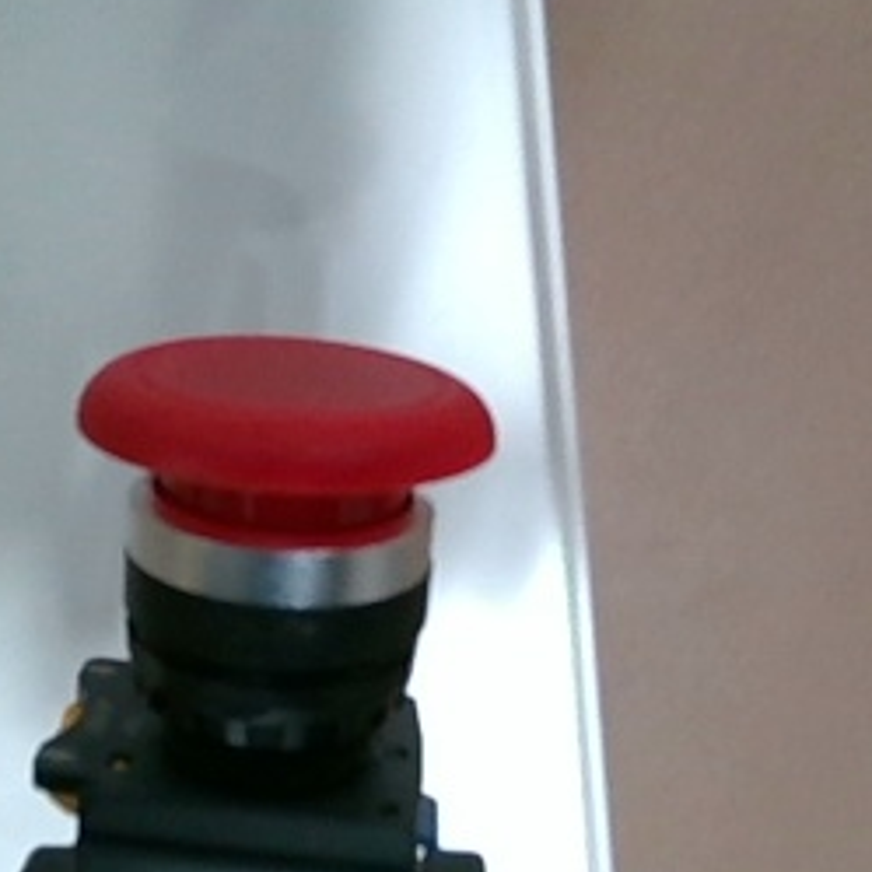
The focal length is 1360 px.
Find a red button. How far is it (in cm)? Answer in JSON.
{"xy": [267, 436], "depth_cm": 12.0}
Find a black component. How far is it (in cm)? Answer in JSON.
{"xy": [278, 698], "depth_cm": 12.4}
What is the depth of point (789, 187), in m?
0.33
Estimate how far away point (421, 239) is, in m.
0.20
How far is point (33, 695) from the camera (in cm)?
20.7
